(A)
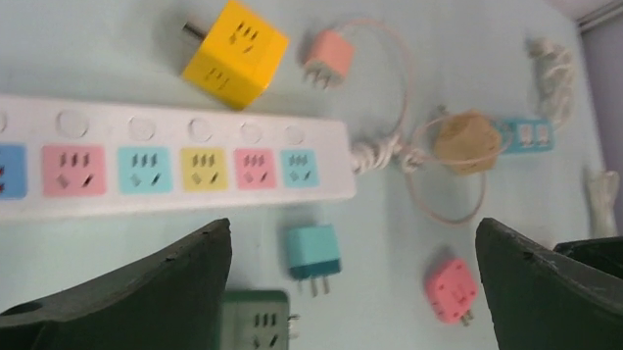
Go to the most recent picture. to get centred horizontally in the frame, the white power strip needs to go right.
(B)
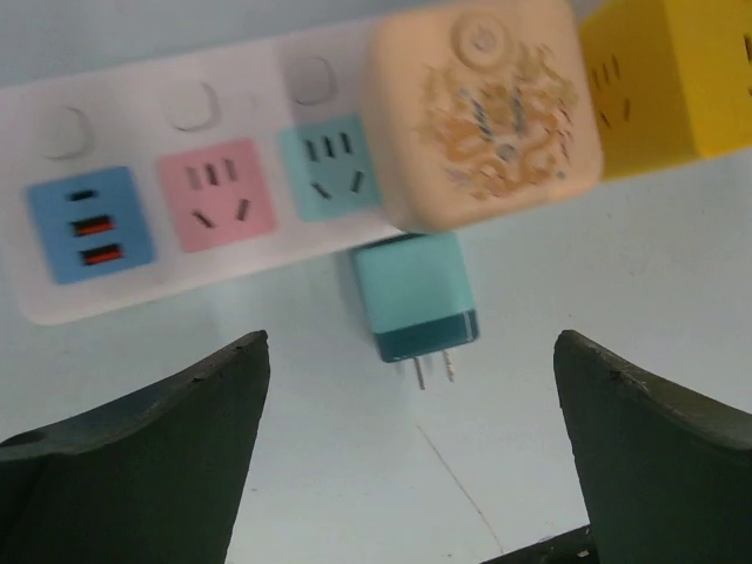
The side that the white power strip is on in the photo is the left.
